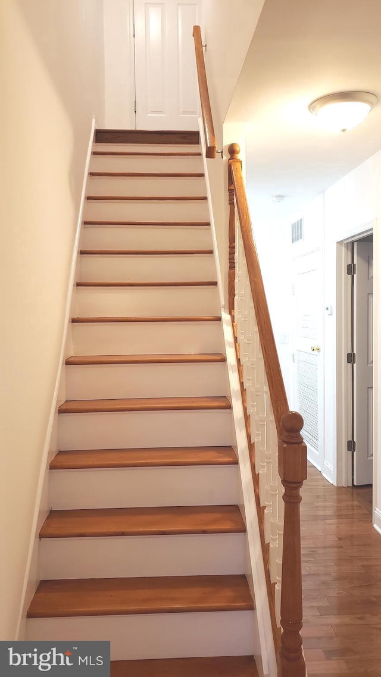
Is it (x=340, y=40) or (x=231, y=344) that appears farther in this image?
(x=231, y=344)

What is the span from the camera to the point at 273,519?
1.58 metres

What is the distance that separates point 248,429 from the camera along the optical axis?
82.1 inches

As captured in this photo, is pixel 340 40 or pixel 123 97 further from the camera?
pixel 123 97

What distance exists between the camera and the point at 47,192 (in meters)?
2.20

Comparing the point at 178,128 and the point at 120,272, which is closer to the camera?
the point at 120,272

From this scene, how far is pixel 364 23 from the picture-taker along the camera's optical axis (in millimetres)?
1771

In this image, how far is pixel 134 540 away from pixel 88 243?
1.93m

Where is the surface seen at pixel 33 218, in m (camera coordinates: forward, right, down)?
(1.94, -0.61, -0.47)

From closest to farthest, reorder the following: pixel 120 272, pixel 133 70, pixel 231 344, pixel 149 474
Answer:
1. pixel 149 474
2. pixel 231 344
3. pixel 120 272
4. pixel 133 70

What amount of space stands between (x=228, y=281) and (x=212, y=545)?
4.33 feet

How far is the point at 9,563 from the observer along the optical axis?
1.61 m

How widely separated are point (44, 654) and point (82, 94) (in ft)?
10.3

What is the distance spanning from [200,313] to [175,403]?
73 cm

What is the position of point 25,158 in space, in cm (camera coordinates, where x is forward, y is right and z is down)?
(184, -61, -67)

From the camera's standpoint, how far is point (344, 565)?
9.39 ft

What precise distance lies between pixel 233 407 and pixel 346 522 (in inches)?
70.1

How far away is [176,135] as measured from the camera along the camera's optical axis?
413 centimetres

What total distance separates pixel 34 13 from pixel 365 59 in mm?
1352

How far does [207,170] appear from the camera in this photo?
11.7 feet

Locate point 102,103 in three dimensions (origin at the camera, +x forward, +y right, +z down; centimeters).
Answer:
(449, -79, -212)

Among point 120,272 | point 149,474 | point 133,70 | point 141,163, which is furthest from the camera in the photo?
point 133,70

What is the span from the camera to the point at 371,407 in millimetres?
4180
